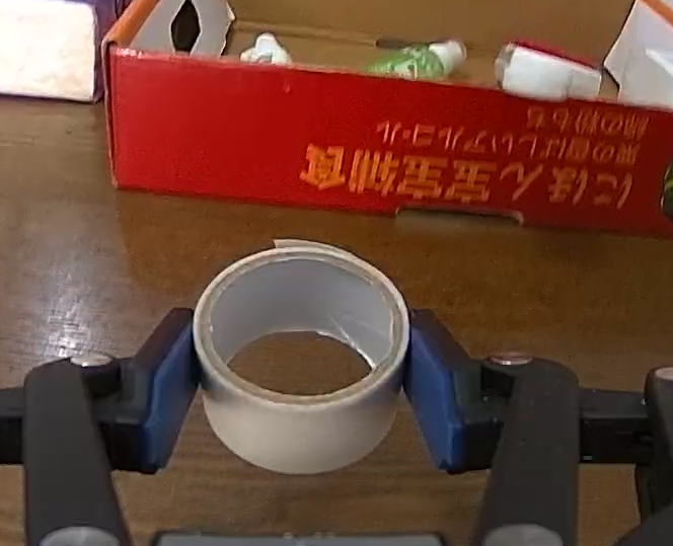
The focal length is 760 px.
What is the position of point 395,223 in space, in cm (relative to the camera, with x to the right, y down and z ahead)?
(2.7, -2.2, 34.2)

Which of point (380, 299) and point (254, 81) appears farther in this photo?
point (254, 81)

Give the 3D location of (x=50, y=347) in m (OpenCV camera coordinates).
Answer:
(-0.100, 0.029, 0.254)

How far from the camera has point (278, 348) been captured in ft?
0.88

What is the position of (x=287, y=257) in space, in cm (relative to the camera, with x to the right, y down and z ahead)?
(-1.0, -0.3, 15.6)

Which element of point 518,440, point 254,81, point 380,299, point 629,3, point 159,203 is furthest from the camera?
point 629,3

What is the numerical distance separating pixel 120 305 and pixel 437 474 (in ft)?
0.43

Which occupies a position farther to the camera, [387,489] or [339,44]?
[339,44]

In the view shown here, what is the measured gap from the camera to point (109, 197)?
0.33 m

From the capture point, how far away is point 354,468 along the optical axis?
0.23 meters

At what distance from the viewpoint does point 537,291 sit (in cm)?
31.3

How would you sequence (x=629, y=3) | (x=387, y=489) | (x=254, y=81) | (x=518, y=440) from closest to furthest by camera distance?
(x=518, y=440) < (x=387, y=489) < (x=254, y=81) < (x=629, y=3)

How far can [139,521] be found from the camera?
0.20 m

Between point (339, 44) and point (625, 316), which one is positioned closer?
point (625, 316)

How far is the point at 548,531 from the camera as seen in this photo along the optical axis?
0.07 m

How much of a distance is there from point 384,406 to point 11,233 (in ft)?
0.72

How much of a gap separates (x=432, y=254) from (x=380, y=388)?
0.19 meters

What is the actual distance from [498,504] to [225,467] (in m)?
0.17

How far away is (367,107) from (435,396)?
20.8 cm

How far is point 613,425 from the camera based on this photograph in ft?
0.33

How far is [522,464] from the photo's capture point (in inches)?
3.17

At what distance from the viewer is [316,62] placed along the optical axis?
0.48 metres

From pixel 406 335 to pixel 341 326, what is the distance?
2.7 centimetres
